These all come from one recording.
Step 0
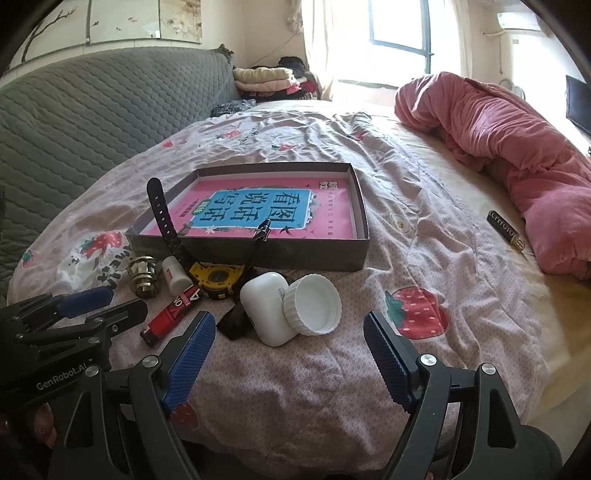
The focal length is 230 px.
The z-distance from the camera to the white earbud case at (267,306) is 17.5 centimetres.
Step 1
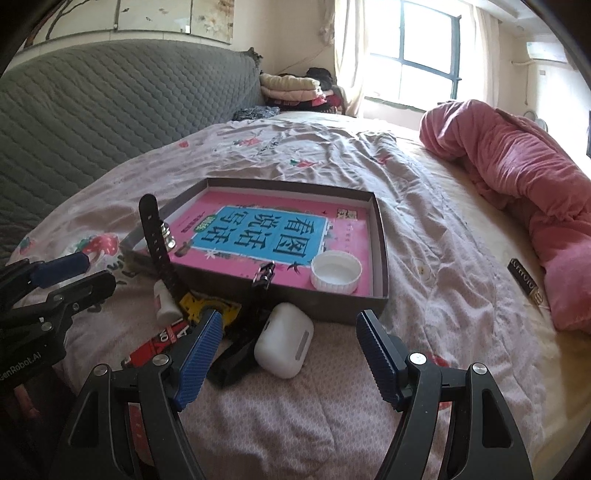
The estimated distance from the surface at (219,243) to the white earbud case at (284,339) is 16.2 centimetres.
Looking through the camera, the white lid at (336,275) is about 21.7 centimetres away.
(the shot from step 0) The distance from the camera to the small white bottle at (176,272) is 21.8 centimetres.
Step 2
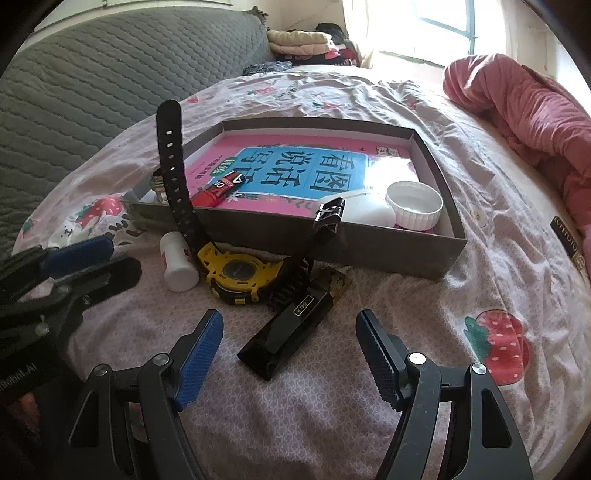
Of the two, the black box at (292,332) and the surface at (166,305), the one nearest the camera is the black box at (292,332).
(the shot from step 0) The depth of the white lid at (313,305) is 17.8 centimetres.
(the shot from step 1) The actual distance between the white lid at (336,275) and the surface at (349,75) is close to 266.6 centimetres.
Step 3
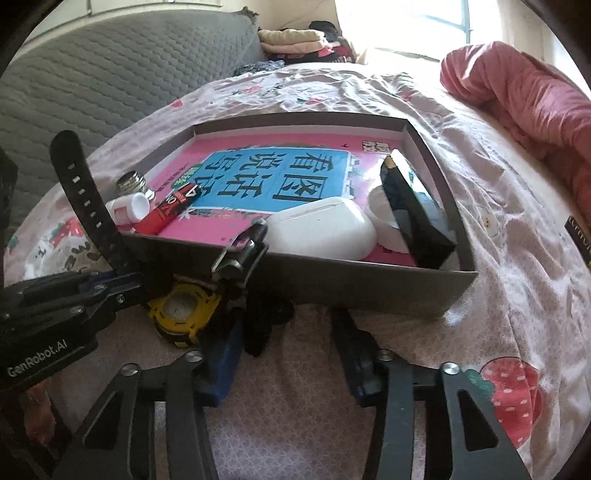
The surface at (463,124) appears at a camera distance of 24.2 centimetres.
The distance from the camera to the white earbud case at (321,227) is 11.1 centimetres.
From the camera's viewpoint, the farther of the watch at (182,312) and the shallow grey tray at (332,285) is the watch.
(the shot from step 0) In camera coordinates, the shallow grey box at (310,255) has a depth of 22.0 centimetres.
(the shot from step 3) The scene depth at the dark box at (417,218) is 8.6 centimetres.
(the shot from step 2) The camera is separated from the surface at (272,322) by 11.9 centimetres.
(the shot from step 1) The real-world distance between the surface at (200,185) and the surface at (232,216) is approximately 11.2 centimetres.
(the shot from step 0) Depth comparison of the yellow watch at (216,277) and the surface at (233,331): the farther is the yellow watch at (216,277).
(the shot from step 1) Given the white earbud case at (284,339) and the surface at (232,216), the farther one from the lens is the surface at (232,216).
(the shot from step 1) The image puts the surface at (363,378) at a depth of 15.6 centimetres.
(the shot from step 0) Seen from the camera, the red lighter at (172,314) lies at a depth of 19.1 centimetres.
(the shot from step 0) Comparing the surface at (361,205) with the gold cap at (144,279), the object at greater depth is the surface at (361,205).
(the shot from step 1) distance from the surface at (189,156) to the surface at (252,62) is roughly 145.9 centimetres
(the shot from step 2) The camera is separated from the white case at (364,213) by 14.7 centimetres.
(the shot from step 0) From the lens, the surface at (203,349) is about 9.4 centimetres away.
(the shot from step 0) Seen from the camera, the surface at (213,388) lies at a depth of 14.6 centimetres.
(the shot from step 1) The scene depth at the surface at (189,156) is 58.0 centimetres.
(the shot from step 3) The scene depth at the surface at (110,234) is 9.2 centimetres.
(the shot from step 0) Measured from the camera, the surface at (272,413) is 13.5 centimetres away.
